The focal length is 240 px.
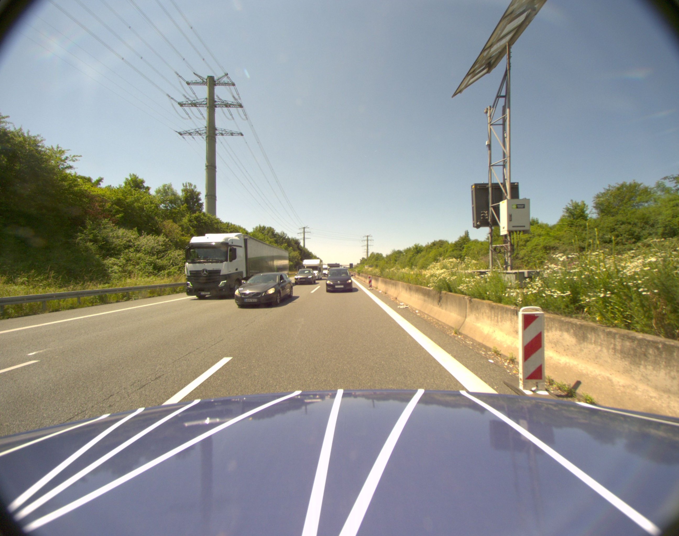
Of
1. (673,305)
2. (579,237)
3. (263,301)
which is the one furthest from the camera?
(579,237)

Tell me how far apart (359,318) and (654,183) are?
3935 centimetres

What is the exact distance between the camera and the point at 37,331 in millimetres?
7170

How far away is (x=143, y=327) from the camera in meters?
7.46

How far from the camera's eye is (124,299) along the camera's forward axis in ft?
47.3

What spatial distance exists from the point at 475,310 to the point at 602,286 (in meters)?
1.99

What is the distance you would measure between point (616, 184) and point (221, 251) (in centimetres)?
4393

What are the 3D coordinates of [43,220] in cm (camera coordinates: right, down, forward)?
(-1882, -317, 1508)

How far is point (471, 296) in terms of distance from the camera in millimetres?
5140

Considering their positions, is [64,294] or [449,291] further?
[64,294]

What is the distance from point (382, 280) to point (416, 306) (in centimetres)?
772

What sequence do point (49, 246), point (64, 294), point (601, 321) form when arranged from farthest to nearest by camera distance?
point (49, 246) → point (64, 294) → point (601, 321)

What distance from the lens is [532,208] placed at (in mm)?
5153

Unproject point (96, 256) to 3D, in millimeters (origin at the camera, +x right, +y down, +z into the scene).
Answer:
(-18930, -1116, 18485)

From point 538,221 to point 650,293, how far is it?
56020mm

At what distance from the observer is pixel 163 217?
104ft

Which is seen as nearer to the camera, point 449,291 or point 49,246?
point 449,291

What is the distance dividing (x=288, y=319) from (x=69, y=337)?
583 centimetres

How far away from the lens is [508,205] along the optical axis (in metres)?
5.67

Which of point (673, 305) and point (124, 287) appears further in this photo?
point (124, 287)

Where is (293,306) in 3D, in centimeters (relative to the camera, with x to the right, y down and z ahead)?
(-215, 161, 1089)

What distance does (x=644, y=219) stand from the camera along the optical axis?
892 inches

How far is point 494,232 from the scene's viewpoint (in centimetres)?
588
